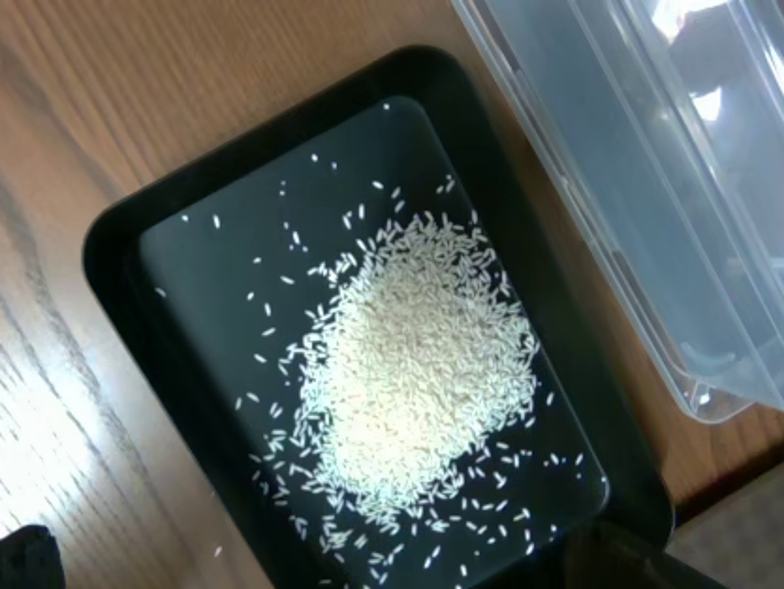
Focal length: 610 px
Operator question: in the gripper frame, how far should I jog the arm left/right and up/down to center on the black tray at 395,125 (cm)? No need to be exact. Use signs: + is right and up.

[4, 4]

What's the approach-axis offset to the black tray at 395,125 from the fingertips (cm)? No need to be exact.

24

